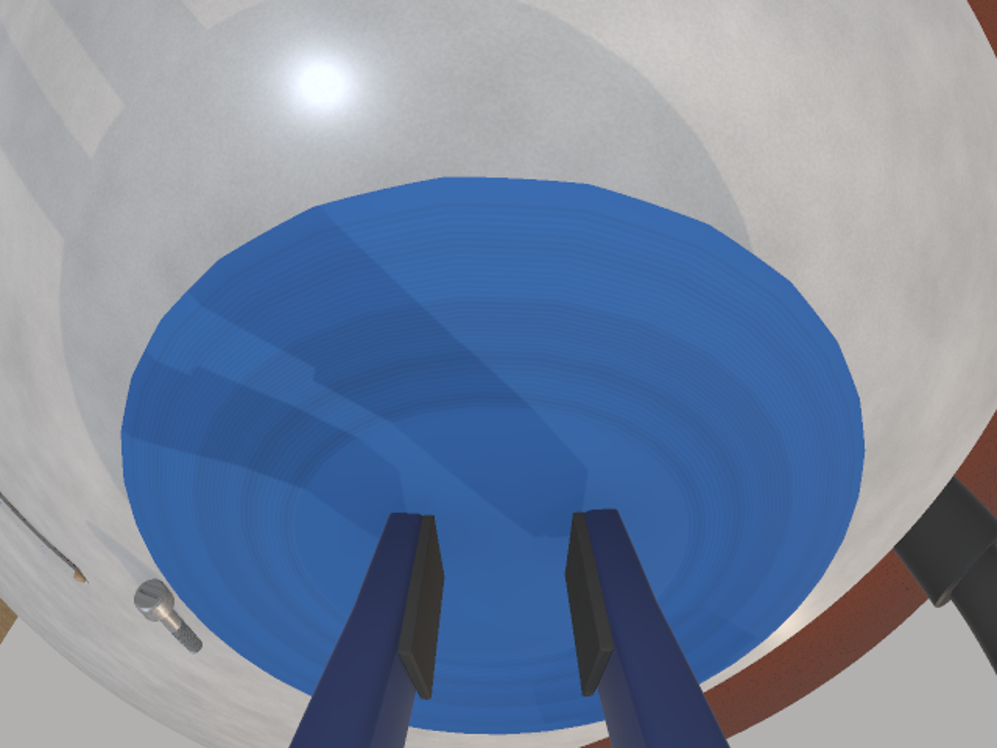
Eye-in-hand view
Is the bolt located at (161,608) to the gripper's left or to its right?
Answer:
left
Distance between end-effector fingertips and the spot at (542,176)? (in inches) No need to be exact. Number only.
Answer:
3
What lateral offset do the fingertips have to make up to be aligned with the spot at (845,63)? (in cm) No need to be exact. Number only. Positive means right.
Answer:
8
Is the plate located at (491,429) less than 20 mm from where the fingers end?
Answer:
no
